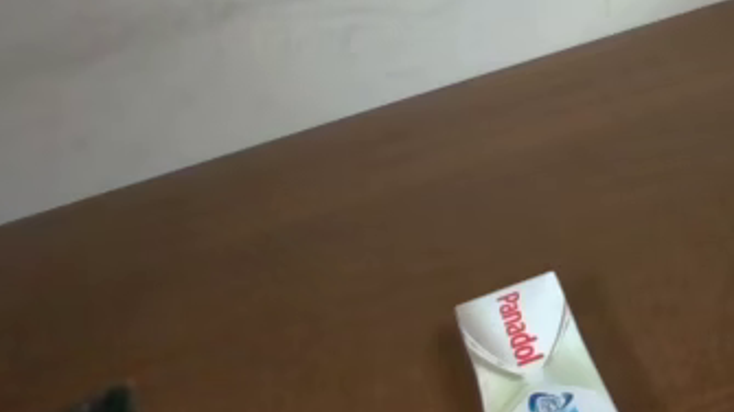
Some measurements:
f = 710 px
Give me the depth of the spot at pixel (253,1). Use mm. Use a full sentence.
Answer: The spot at pixel (253,1) is at a depth of 598mm.
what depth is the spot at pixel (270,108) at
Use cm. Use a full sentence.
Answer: Seen from the camera, the spot at pixel (270,108) lies at a depth of 64.8cm.
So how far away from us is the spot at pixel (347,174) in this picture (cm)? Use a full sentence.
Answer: The camera sees the spot at pixel (347,174) at a depth of 55.5cm.
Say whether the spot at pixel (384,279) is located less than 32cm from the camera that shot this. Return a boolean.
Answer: False
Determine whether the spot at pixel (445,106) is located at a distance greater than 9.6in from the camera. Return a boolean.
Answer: True
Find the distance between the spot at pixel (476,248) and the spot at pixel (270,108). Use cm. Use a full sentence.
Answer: Between the spot at pixel (476,248) and the spot at pixel (270,108), the distance is 29.5cm.
